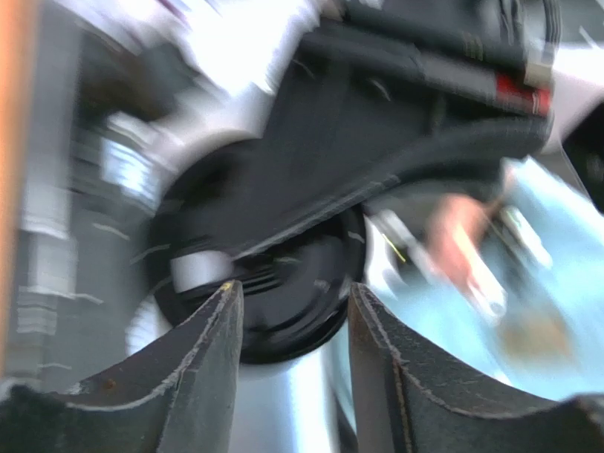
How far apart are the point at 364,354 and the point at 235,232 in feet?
0.333

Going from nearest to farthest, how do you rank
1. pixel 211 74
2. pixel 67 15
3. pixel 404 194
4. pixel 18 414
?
pixel 18 414, pixel 404 194, pixel 211 74, pixel 67 15

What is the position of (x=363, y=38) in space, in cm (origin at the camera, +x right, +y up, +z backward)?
(2.4, 7.4, -19.2)

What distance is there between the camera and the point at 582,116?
0.200 metres

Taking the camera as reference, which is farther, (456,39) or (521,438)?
(456,39)

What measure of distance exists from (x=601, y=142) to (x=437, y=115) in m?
0.072

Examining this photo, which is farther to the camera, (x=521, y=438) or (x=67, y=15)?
(x=67, y=15)

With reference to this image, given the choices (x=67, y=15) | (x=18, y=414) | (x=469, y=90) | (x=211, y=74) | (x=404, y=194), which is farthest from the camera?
(x=67, y=15)

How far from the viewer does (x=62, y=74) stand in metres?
0.500

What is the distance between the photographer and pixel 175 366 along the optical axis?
3.22 inches

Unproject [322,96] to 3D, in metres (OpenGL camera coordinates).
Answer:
(0.008, 0.052, -0.196)

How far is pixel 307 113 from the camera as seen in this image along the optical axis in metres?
0.196

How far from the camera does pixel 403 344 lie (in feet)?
0.310

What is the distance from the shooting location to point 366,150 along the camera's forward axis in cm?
19.2

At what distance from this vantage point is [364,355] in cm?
10.5

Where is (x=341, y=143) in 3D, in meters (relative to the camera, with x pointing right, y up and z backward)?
(0.016, 0.033, -0.194)

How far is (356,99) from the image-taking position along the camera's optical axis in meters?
0.195

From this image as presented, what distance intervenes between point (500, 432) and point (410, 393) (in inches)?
1.10

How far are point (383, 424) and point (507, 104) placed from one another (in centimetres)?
14.4

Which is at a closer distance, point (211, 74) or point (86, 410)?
point (86, 410)

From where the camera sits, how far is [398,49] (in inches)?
7.50

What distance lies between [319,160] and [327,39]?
4.8 centimetres

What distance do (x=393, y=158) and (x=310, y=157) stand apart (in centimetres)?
3.3
